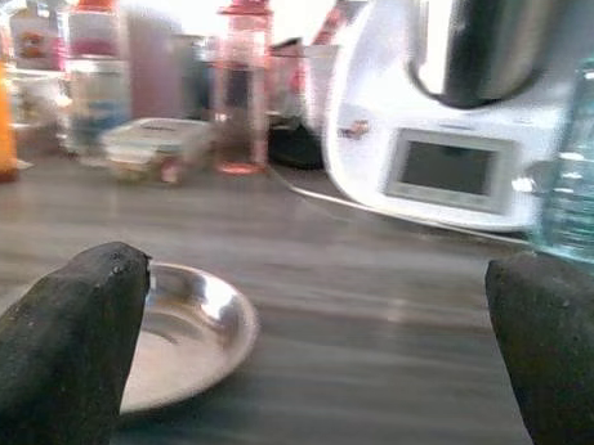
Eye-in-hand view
Can you tell how far the spot at 414,100 is from the camera?
60.6 centimetres.
Can you tell how far the spot at 84,157 is from the camera?
72.4 centimetres.
Can you tell how far the spot at 177,151 is from the camera?
63.1 centimetres.
Can you tell how far the spot at 550,70 is from the camera?
58.8 centimetres.
Can you tell how far the spot at 424,46 is from the camera?
61.4 centimetres.
Can you tell how far the spot at 54,300 is from the camera?
7.0 centimetres.
